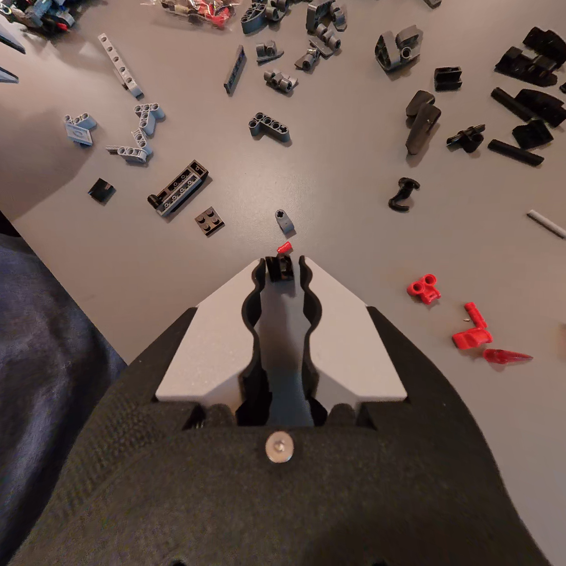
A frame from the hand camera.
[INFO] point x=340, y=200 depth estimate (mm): 166
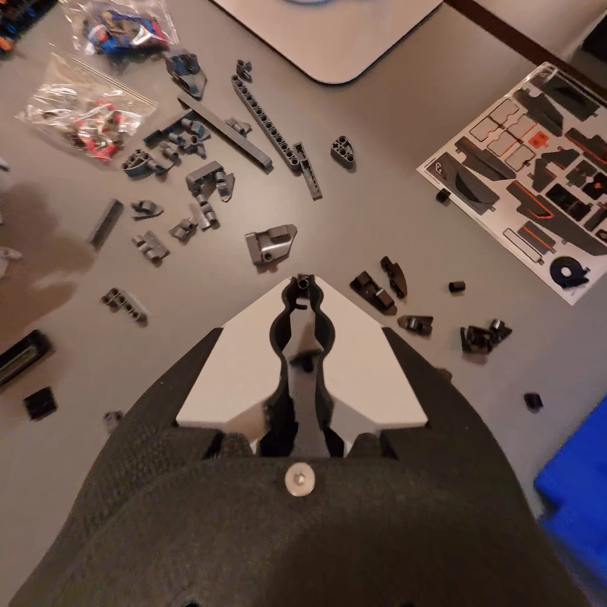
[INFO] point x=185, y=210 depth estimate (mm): 203
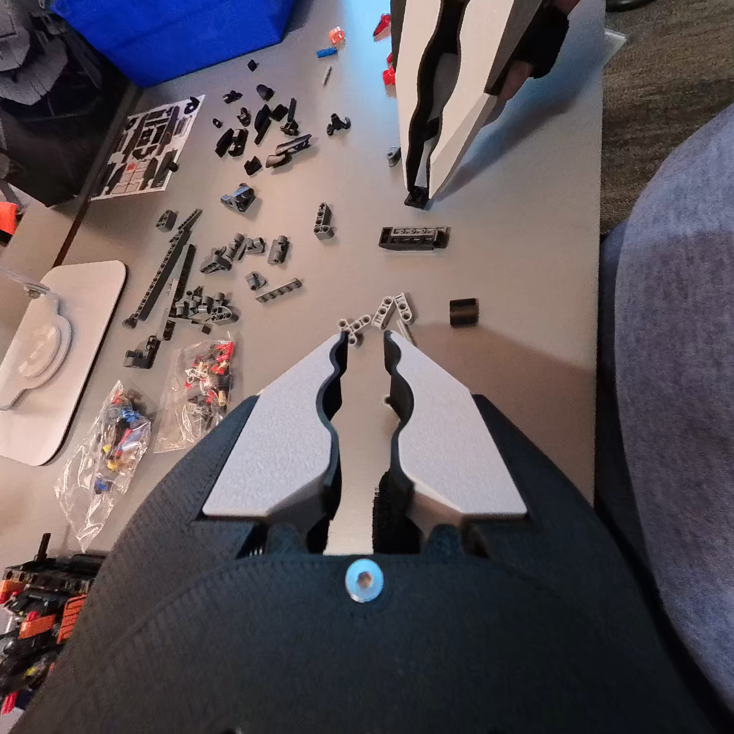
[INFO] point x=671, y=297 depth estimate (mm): 127
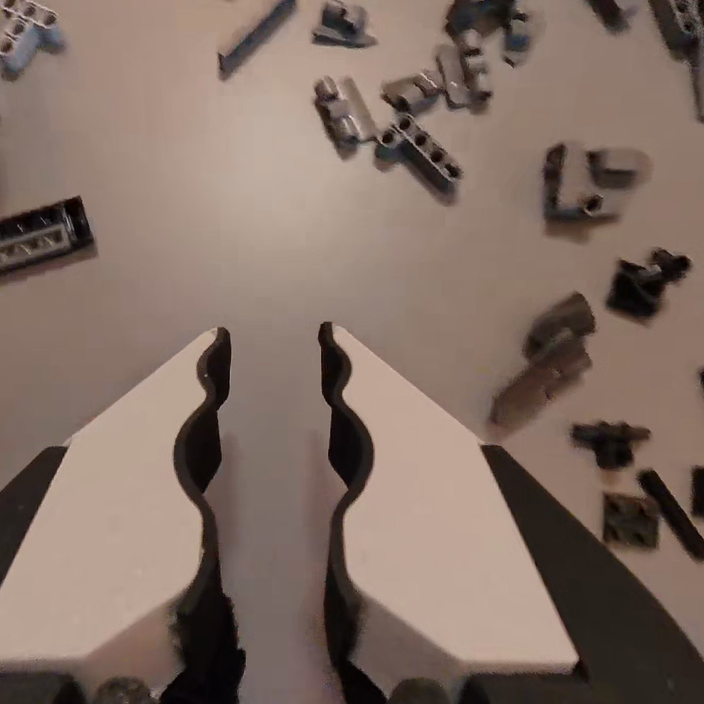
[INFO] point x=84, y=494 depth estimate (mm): 78
